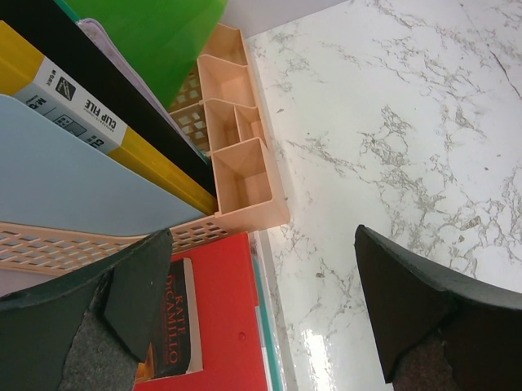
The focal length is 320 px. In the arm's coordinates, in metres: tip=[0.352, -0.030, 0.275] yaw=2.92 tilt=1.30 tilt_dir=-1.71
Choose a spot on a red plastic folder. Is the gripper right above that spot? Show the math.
Red plastic folder: pixel (222, 264)
Going straight down, the gripper lands at: (328, 295)
Error right in the picture ≈ -0.118 m
Error up in the picture ≈ 0.035 m
Picture right, in the arm's axes = (cos(yaw), sin(yaw)) = (cos(2.92), sin(2.92)) = (-0.976, 0.220)
Picture up, in the arm's axes = (-sin(yaw), cos(yaw)) = (-0.220, -0.976)
Move = error right × picture right + error up × picture up = -0.118 × (-0.976, 0.220) + 0.035 × (-0.220, -0.976) = (0.107, -0.060) m
Target = tip + move = (0.352, -0.030) + (0.107, -0.060) = (0.459, -0.090) m
Length of the move = √(0.107² + (-0.060)²) = 0.123 m
Lined up (within 0.02 m)? 0.123 ≥ 0.02, so no
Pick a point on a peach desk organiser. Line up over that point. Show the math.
Peach desk organiser: pixel (216, 107)
Going straight down, the gripper lands at: (328, 295)
Error right in the picture ≈ -0.121 m
Error up in the picture ≈ 0.238 m
Picture right, in the arm's axes = (cos(yaw), sin(yaw)) = (cos(2.92), sin(2.92)) = (-0.976, 0.220)
Picture up, in the arm's axes = (-sin(yaw), cos(yaw)) = (-0.220, -0.976)
Move = error right × picture right + error up × picture up = -0.121 × (-0.976, 0.220) + 0.238 × (-0.220, -0.976) = (0.066, -0.259) m
Target = tip + move = (0.352, -0.030) + (0.066, -0.259) = (0.418, -0.289) m
Length of the move = √(0.066² + (-0.259)²) = 0.267 m
Lined up to begin with (within 0.02 m)? 0.267 ≥ 0.02, so no
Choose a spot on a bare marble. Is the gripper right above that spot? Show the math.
Bare marble: pixel (394, 102)
Going straight down, the gripper lands at: (328, 295)
Error right in the picture ≈ 0.111 m
Error up in the picture ≈ 0.252 m
Picture right, in the arm's axes = (cos(yaw), sin(yaw)) = (cos(2.92), sin(2.92)) = (-0.976, 0.220)
Picture up, in the arm's axes = (-sin(yaw), cos(yaw)) = (-0.220, -0.976)
Move = error right × picture right + error up × picture up = 0.111 × (-0.976, 0.220) + 0.252 × (-0.220, -0.976) = (-0.164, -0.222) m
Target = tip + move = (0.352, -0.030) + (-0.164, -0.222) = (0.188, -0.252) m
Length of the move = √((-0.164)² + (-0.222)²) = 0.276 m
Lined up (within 0.02 m)? 0.276 ≥ 0.02, so no
